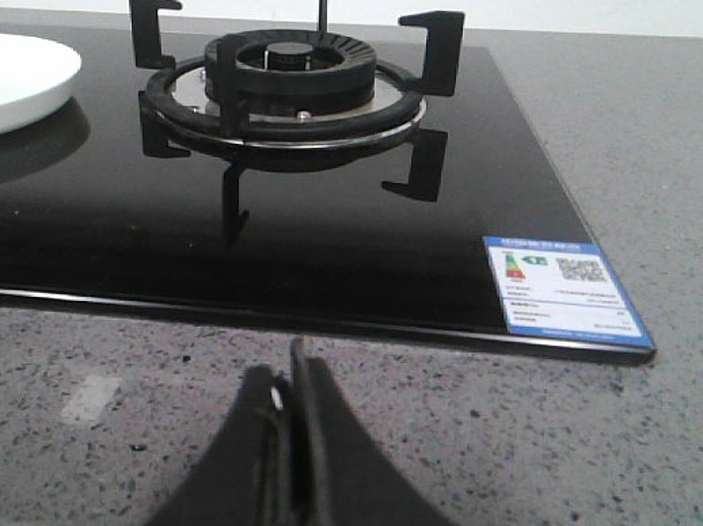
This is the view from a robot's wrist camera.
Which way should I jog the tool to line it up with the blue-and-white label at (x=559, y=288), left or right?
I'd say right.
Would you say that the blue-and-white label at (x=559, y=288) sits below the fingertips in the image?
No.
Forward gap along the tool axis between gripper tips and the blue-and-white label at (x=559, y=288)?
Around 13.1 cm to go.
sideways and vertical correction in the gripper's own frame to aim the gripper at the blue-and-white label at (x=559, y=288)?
Move 10.3 cm right and 3.7 cm down.
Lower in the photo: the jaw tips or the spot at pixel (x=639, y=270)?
In the photo, the jaw tips appear lower than the spot at pixel (x=639, y=270).
